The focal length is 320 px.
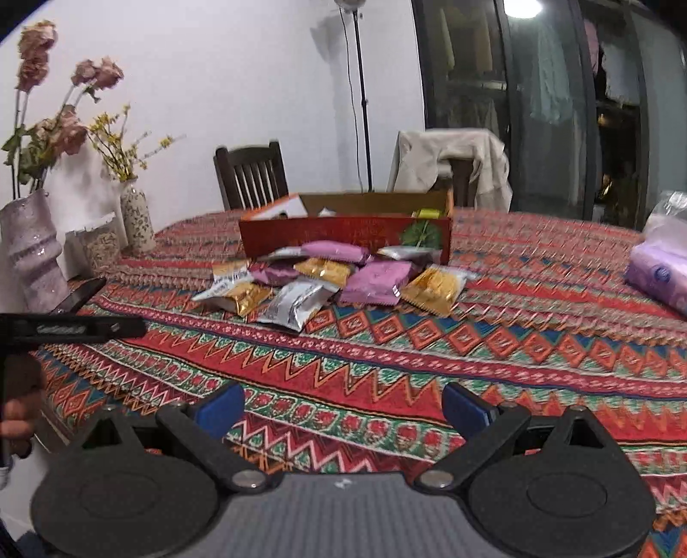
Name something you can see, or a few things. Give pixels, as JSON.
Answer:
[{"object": "purple tissue pack", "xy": [661, 274]}]

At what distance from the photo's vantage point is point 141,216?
2.073 feet

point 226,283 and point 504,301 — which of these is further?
point 226,283

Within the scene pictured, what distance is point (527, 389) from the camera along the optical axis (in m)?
0.208

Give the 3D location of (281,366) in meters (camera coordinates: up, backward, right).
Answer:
(-0.048, -0.262, -0.053)

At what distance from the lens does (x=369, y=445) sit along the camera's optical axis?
7.24 inches

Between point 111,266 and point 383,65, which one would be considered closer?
point 111,266

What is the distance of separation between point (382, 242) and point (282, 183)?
3.559ft

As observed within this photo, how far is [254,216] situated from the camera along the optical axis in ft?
1.684

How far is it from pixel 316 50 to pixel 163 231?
156.9 cm

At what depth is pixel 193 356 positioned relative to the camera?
0.929 ft

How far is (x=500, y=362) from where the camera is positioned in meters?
0.239

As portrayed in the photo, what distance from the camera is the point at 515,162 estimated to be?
1.724m

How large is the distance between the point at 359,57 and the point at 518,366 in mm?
1931

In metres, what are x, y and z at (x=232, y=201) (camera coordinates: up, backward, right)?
(0.402, -1.078, -0.412)

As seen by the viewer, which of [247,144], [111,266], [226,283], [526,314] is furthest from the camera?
[247,144]

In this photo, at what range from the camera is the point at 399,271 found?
1.179 feet

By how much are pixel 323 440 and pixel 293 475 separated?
5.55 inches
